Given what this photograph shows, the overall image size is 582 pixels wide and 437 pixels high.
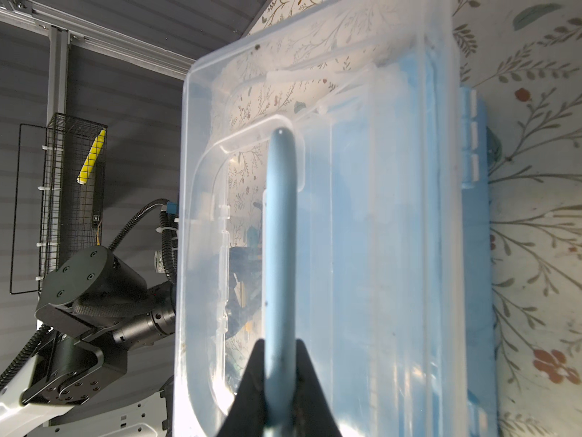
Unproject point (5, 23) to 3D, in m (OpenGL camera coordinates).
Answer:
(-0.632, 0.405, -0.503)

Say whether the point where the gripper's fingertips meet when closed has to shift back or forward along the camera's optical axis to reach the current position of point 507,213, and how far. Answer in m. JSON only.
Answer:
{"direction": "forward", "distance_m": 0.079}

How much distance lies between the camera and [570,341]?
5.97 inches

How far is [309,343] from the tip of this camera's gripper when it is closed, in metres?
0.14

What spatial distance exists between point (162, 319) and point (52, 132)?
23.36 inches

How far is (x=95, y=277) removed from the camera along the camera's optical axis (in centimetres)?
21.1

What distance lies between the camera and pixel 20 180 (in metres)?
0.53

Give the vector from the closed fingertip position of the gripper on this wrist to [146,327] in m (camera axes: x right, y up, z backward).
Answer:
(-0.150, -0.061, -0.163)

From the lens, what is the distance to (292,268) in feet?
0.24

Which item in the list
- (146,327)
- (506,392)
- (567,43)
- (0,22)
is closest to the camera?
(567,43)

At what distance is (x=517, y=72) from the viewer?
17.1 centimetres

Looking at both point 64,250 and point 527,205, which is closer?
point 527,205

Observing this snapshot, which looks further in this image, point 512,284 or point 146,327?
point 146,327

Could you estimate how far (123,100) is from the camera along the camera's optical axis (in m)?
0.65

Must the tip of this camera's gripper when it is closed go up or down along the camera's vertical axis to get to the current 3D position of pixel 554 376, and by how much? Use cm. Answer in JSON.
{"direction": "down", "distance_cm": 4.1}

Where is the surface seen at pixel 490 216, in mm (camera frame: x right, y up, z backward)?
(143, 2, -181)

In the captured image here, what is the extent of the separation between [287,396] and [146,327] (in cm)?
25.4

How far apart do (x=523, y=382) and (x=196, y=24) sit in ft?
2.54

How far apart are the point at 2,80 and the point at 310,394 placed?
84.5 cm

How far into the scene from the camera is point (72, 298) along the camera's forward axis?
20.1 centimetres

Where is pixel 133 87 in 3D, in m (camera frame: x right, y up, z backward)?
(-0.444, 0.346, -0.663)

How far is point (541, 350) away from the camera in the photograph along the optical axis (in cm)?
16.1

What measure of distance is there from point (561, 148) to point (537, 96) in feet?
0.12

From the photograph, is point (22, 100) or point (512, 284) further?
point (22, 100)

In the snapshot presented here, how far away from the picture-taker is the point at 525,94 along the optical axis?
168 mm

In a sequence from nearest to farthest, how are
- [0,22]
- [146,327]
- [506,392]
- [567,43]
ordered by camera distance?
[567,43] < [506,392] < [146,327] < [0,22]

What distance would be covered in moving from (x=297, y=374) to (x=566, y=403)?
0.609 ft
